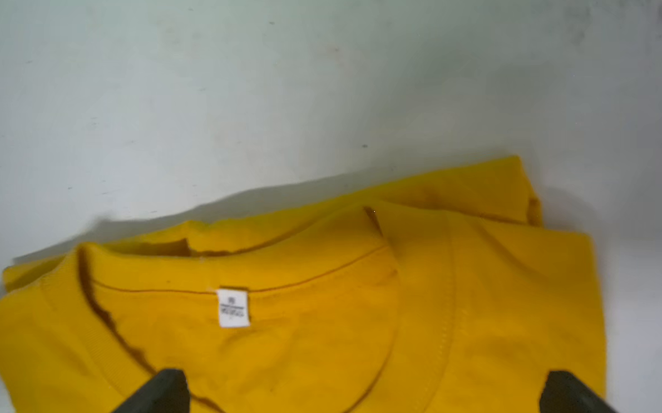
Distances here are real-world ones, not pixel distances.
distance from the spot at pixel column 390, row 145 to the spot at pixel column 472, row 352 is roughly 7.7 cm
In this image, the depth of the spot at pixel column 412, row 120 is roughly 13.6 cm.
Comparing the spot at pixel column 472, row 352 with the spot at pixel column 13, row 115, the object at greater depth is the spot at pixel column 13, row 115.
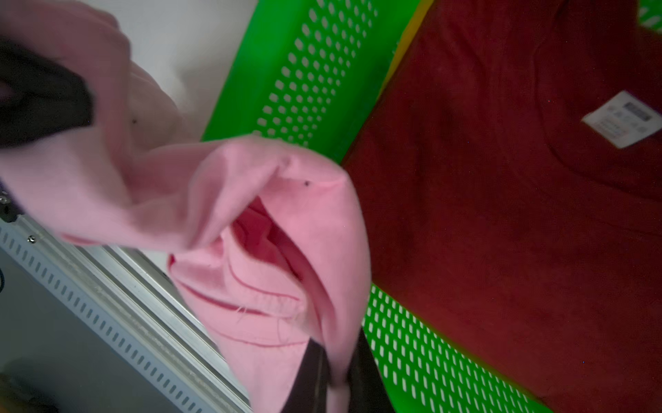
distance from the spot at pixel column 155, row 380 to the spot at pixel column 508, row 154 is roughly 44.9 cm
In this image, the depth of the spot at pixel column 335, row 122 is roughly 16.3 cm.
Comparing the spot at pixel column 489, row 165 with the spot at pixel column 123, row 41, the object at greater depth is the spot at pixel column 489, row 165.
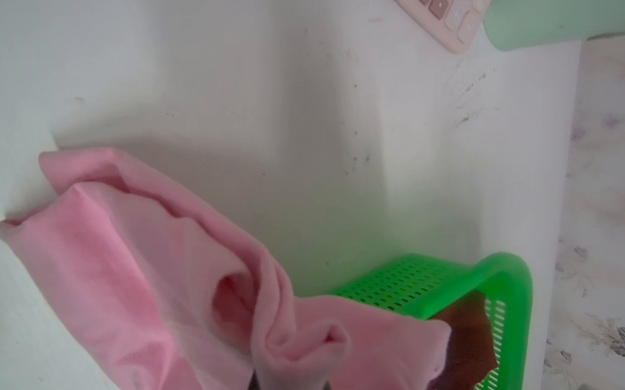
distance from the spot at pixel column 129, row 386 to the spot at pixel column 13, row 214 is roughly 11.7 cm
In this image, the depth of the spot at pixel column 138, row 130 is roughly 17.8 cm.
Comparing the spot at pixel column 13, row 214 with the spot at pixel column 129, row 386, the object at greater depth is the spot at pixel column 129, row 386.
